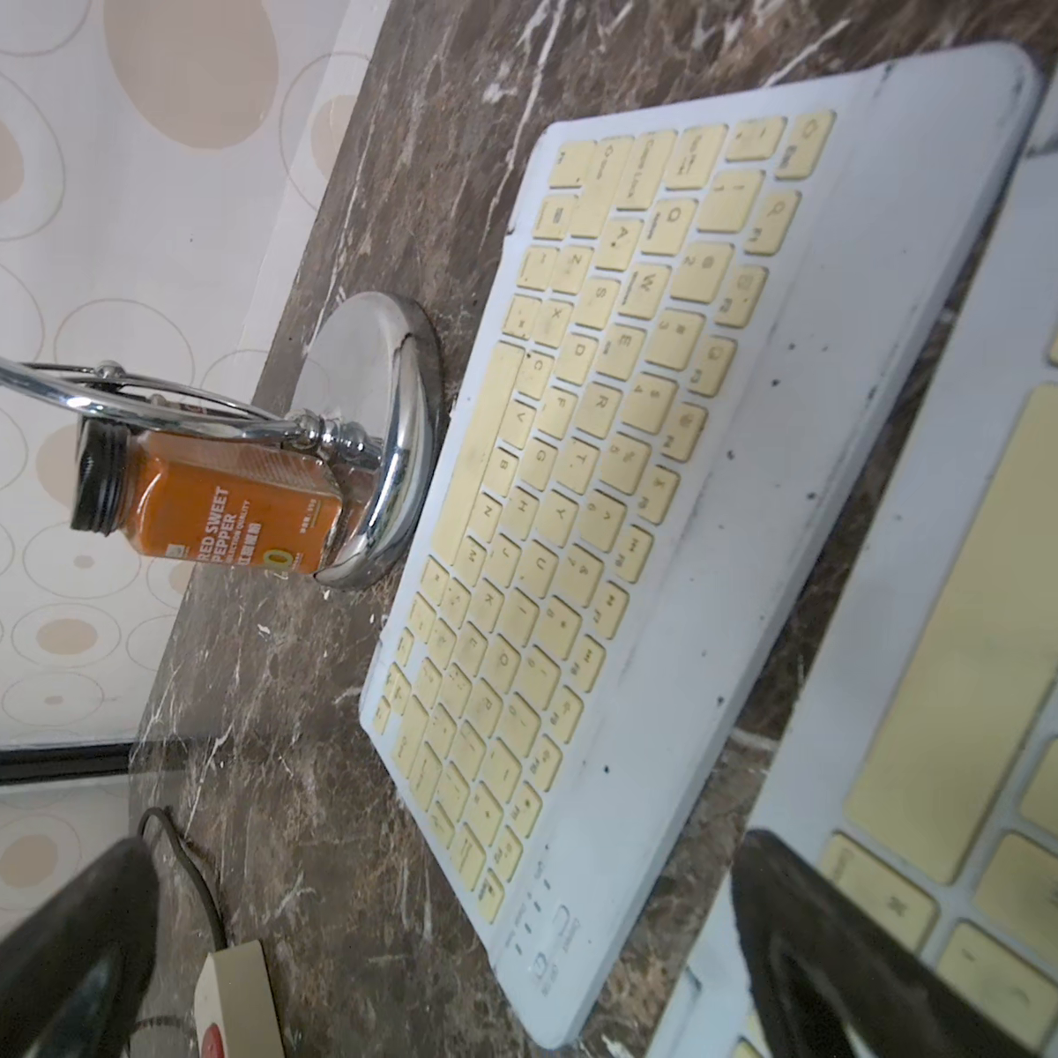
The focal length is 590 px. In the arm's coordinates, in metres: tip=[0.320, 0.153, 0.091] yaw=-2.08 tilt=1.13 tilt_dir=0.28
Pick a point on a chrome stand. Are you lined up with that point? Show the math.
Chrome stand: at (379, 346)
Where the gripper would land if lowered vertically: (727, 805)
Offset right in the picture ≈ -0.139 m
Offset up in the picture ≈ 0.164 m
Picture right, in the arm's axes = (cos(yaw), sin(yaw)) = (cos(-2.08), sin(-2.08)) = (-0.487, -0.873)
Picture up, in the arm's axes = (-sin(yaw), cos(yaw)) = (0.873, -0.487)
Move = offset right · picture right + offset up · picture up = -0.139 · (-0.487, -0.873) + 0.164 · (0.873, -0.487) = (0.211, 0.041) m
Target = tip + move = (0.320, 0.153) + (0.211, 0.041) = (0.531, 0.194) m
Length of the move = √(0.211² + 0.041²) = 0.215 m
Lined up (within 0.02 m)? 0.215 ≥ 0.02, so no
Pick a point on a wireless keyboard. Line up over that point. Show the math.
Wireless keyboard: at (738, 240)
Where the gripper would land if lowered vertically: (727, 805)
Offset right in the picture ≈ 0.017 m
Offset up in the picture ≈ 0.129 m
Picture right, in the arm's axes = (cos(yaw), sin(yaw)) = (cos(-2.08), sin(-2.08)) = (-0.487, -0.873)
Picture up, in the arm's axes = (-sin(yaw), cos(yaw)) = (0.873, -0.487)
Move = offset right · picture right + offset up · picture up = 0.017 · (-0.487, -0.873) + 0.129 · (0.873, -0.487) = (0.104, -0.078) m
Target = tip + move = (0.320, 0.153) + (0.104, -0.078) = (0.424, 0.075) m
Length of the move = √(0.104² + (-0.078)²) = 0.130 m
Already lined up (within 0.02 m)? 0.130 ≥ 0.02, so no
